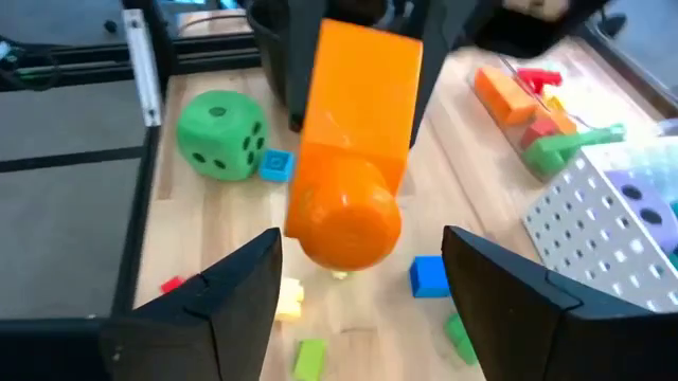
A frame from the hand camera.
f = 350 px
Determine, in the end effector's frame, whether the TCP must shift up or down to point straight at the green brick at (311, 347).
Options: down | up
down
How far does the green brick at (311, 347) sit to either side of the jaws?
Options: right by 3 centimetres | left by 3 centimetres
left by 3 centimetres
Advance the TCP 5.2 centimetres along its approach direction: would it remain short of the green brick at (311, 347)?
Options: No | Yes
Yes
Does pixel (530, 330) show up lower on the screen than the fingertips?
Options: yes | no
yes
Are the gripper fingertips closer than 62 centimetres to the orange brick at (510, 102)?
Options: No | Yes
Yes
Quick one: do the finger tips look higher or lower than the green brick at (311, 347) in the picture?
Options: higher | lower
higher
